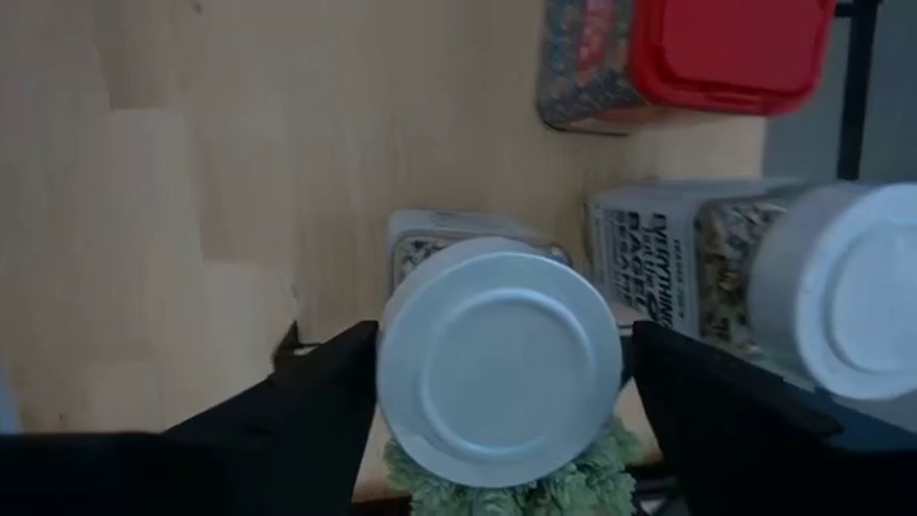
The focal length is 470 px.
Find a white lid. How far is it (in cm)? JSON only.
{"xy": [497, 370], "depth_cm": 8.6}
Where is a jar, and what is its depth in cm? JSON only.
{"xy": [765, 264], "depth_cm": 9.7}
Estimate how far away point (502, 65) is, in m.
0.176
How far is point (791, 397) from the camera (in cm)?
6.8
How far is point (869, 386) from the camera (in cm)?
9.4
